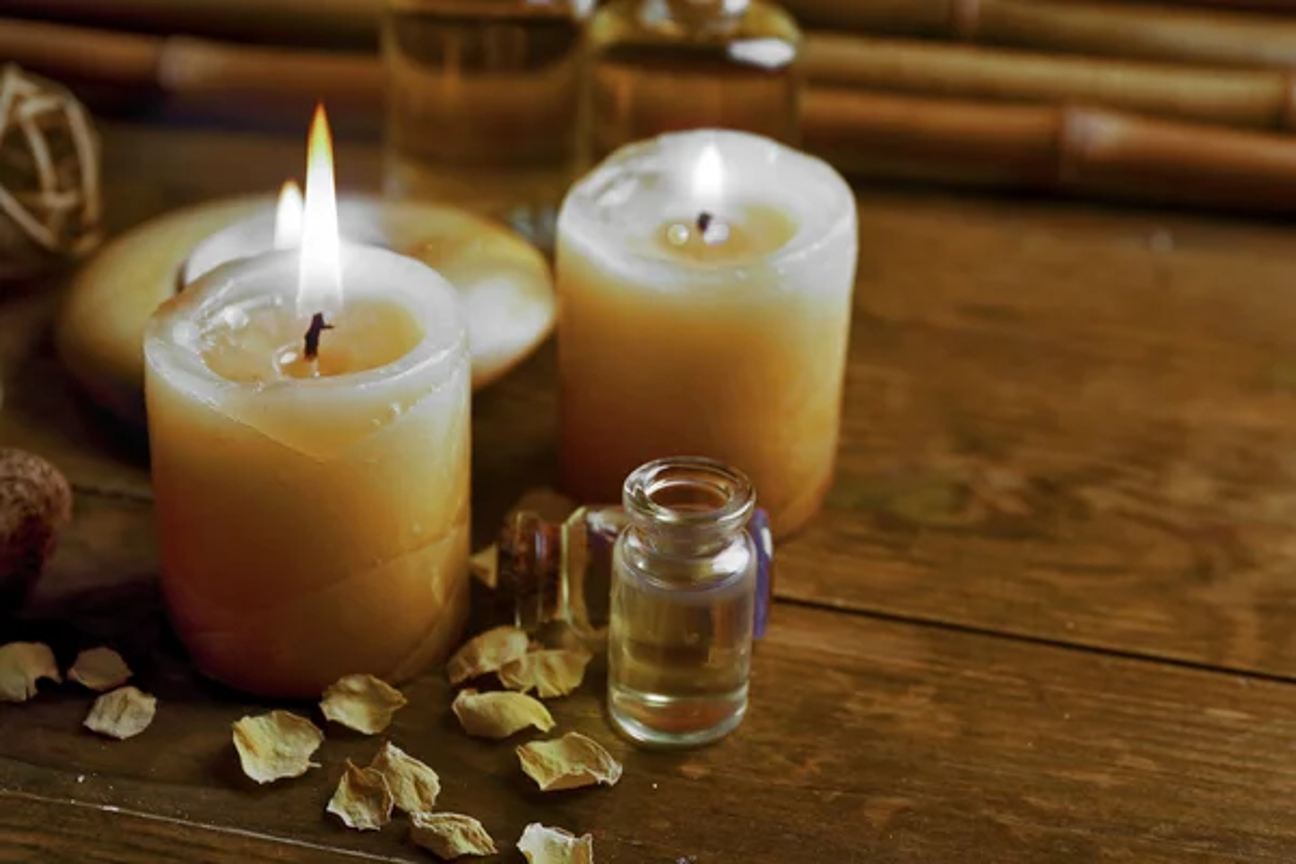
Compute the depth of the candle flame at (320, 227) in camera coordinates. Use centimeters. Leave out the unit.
43.7
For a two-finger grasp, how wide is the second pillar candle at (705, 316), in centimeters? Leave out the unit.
4.9
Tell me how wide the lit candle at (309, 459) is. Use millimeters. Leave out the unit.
49
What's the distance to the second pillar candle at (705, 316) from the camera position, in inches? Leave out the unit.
18.0
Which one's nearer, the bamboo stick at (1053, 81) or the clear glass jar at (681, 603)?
clear glass jar
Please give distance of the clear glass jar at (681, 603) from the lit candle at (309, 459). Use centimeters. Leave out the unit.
6.1
